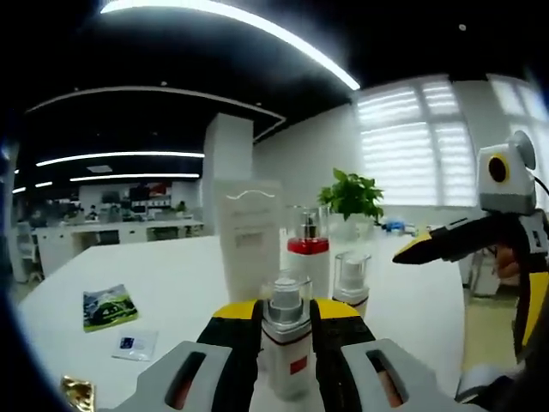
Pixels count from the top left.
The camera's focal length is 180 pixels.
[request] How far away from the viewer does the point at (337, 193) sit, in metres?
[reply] 0.920 m
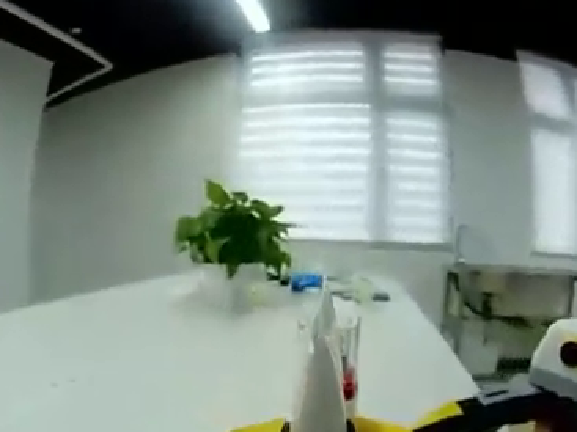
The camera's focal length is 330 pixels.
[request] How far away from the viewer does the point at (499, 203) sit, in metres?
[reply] 2.121 m
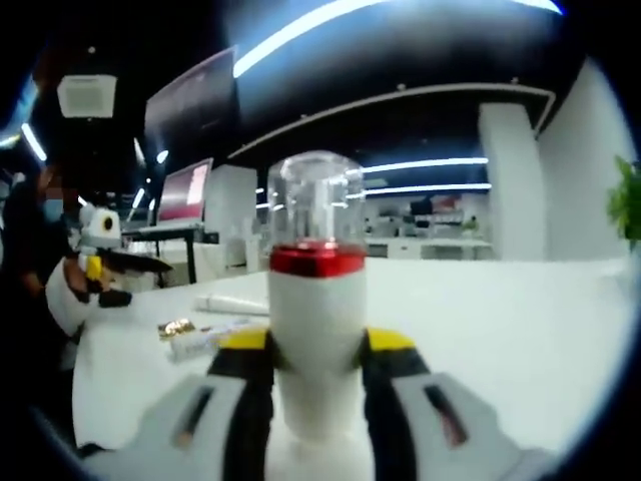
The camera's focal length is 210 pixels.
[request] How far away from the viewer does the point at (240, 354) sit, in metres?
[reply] 0.075 m
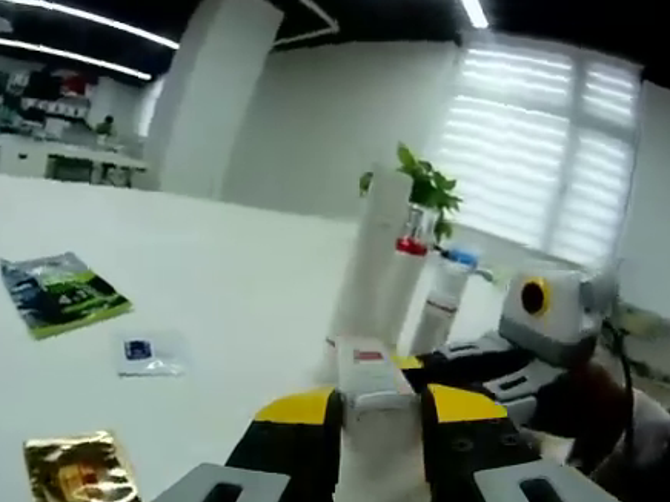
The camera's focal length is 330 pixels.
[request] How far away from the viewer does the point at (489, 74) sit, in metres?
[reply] 2.267 m
